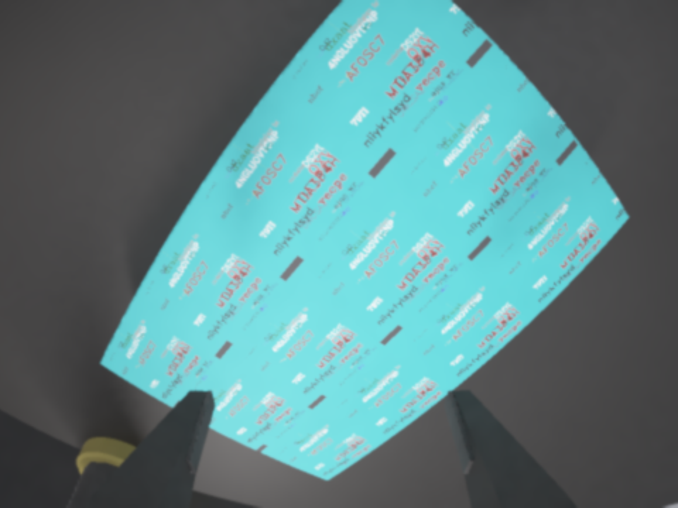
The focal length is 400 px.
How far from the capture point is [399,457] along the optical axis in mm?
286

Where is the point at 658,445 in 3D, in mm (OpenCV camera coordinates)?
(389, 232, 332)

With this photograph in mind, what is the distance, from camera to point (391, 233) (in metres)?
0.146

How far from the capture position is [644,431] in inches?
12.23

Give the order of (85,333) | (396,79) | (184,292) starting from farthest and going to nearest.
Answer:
(85,333)
(184,292)
(396,79)

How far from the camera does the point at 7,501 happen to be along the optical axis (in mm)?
333

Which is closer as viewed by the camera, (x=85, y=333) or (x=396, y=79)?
(x=396, y=79)

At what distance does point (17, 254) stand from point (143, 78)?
0.147 metres

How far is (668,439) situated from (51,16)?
0.683 metres

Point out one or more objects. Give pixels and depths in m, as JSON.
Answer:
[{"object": "box", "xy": [366, 239], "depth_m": 0.146}]

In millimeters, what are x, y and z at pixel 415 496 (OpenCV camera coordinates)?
(72, 224, 317)

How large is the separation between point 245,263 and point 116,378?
177 millimetres

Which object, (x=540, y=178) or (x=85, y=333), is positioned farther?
(x=85, y=333)

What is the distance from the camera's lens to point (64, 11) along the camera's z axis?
141 mm

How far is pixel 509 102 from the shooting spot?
0.125 m

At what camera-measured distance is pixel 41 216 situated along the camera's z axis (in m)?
0.189

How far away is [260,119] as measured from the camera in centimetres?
12.6

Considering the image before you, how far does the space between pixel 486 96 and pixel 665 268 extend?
219 millimetres
